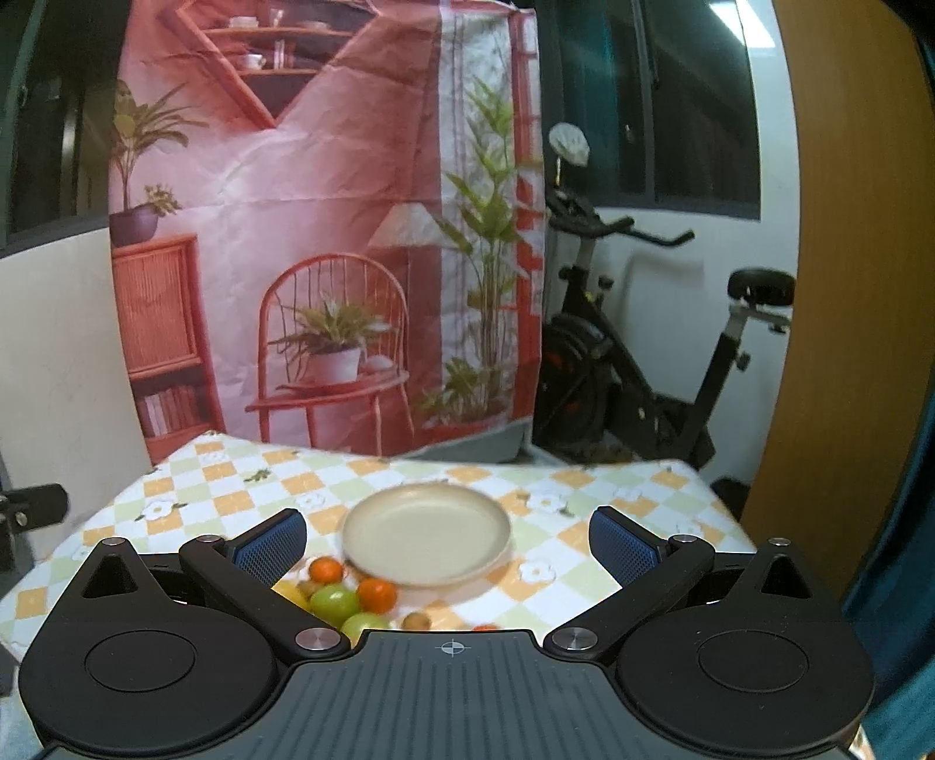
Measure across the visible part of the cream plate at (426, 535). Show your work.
Real size: about 19.6 cm
Edge pixels: (340, 539), (511, 533)
Apparent size = sqrt((511 - 340)^2 + (539 - 533)^2) = 171 px
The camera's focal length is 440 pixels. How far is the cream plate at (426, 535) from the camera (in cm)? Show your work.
Distance = focal length * real size / apparent size = 440 * 19.6 / 171 = 50.4 cm
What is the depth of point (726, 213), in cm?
114.7
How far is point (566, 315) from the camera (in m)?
1.474
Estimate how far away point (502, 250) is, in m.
1.283
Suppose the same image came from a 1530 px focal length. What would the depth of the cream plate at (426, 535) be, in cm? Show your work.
Distance = focal length * real size / apparent size = 1530 * 19.6 / 171 = 175.4 cm
